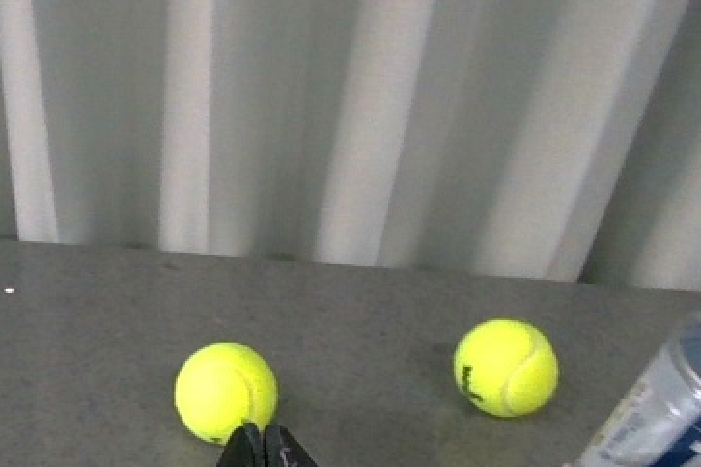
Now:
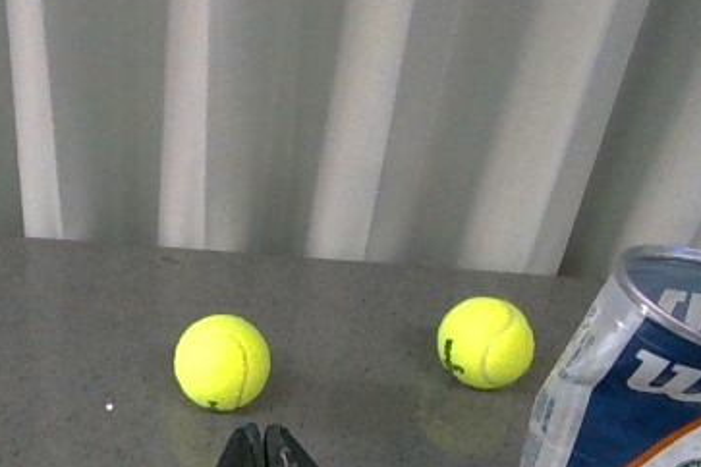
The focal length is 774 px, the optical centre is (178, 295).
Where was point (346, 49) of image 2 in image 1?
[360, 46]
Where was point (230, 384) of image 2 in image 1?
[235, 420]
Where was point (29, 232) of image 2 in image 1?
[23, 235]
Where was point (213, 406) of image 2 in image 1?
[216, 441]
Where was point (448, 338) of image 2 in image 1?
[467, 364]
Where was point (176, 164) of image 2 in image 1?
[177, 167]
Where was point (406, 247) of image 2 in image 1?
[419, 252]
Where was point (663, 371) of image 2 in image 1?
out of view
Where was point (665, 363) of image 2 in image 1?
out of view
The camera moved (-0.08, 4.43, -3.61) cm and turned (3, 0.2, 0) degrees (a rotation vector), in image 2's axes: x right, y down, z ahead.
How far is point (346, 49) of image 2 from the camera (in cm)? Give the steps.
Same point in image 1: (360, 46)
Lens distortion: small
With the camera's turn undone = (360, 46) rotated by (-3, -0.2, 0) degrees = (354, 90)
Parallax in y = 90 − 49 = 41 px
Pixels from centre = 90 − 295 = -205 px
Depth = (focal length × move down − pixels from centre × move ahead) / parallax = (774 × 4.43 − (-205) × (-3.61)) / 41 = (3428.82 − 740.05) / 41 = 2688.77 / 41 = 65.6 cm
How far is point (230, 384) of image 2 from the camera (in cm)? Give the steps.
Same point in image 1: (235, 420)
Lens distortion: small
With the camera's turn undone = (235, 420) rotated by (-3, -0.2, 0) degrees = (233, 462)
Parallax in y = 462 − 384 = 78 px
Pixels from centre = 462 − 295 = 167 px
Depth = (focal length × move down − pixels from centre × move ahead) / parallax = (774 × 4.43 − 167 × (-3.61)) / 78 = (3428.82 − (-602.87)) / 78 = 4031.69 / 78 = 51.7 cm
